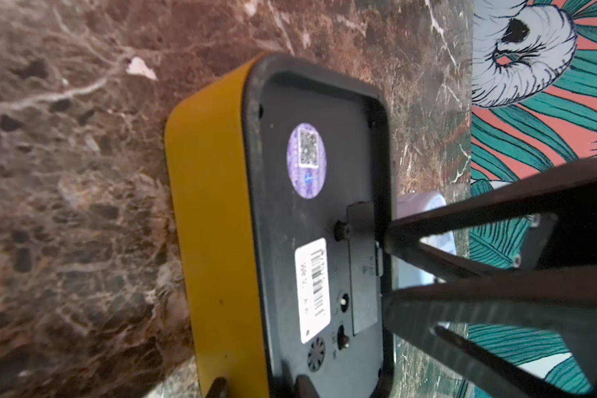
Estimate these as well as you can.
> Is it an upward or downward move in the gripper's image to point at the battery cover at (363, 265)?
up
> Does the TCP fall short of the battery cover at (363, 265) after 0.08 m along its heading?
No.
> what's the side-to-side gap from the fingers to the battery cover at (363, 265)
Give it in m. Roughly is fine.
0.05 right
